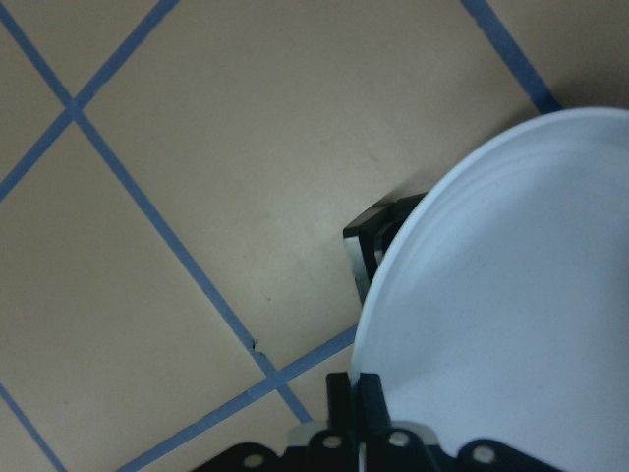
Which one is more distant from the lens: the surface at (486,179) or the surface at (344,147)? The surface at (344,147).
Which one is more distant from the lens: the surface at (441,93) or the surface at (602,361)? The surface at (441,93).
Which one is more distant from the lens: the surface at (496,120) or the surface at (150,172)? The surface at (150,172).
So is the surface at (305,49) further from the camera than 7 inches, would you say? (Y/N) Y.
